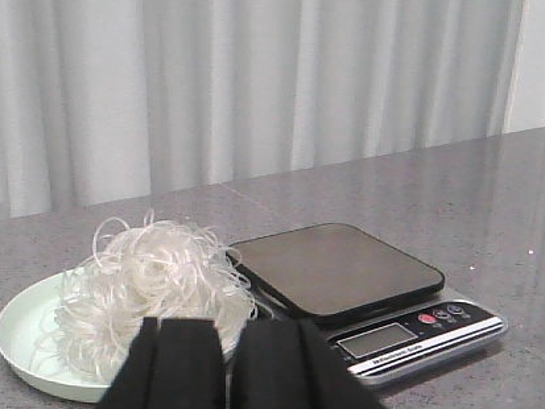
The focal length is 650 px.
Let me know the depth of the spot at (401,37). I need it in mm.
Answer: 960 millimetres
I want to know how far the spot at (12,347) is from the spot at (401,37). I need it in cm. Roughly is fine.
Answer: 72 centimetres
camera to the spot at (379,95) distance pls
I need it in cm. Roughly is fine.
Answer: 96 centimetres
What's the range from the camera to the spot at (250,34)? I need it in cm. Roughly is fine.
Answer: 83 centimetres
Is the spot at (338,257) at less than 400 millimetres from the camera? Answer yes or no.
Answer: no
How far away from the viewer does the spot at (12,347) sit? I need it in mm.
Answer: 438 millimetres
